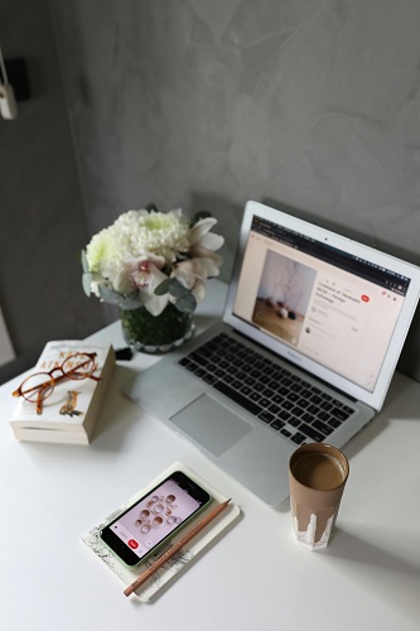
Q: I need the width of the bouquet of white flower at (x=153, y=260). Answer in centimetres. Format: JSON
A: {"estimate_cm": 20.1}
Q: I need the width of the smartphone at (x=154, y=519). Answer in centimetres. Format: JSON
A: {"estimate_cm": 6.0}
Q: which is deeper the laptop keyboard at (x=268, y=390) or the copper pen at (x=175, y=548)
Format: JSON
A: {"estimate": "laptop keyboard"}
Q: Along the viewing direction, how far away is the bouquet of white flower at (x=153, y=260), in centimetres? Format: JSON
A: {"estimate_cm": 124.2}
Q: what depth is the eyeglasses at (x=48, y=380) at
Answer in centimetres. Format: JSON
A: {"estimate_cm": 124.4}
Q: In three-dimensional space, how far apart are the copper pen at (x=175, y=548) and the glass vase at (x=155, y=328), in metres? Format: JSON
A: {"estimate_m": 0.364}
